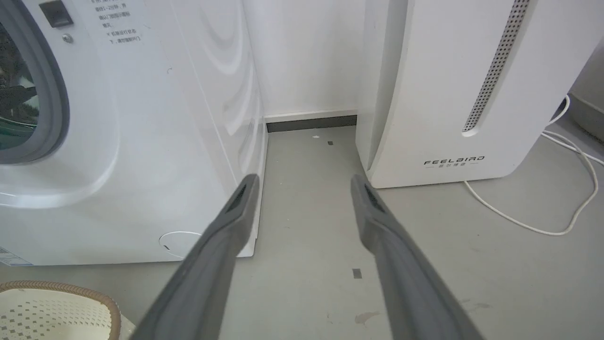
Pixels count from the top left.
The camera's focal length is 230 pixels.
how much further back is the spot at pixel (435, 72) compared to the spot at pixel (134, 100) ~5.8 inches
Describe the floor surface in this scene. It is a smooth, plain grey floor with a few small dark marks.
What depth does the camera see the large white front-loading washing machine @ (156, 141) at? ~11.1 inches
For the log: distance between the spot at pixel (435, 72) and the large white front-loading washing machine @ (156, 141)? ~17.5 inches
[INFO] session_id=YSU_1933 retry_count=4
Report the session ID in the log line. YSU_1933
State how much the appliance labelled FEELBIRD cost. Can't tell from the photo
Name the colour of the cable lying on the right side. White
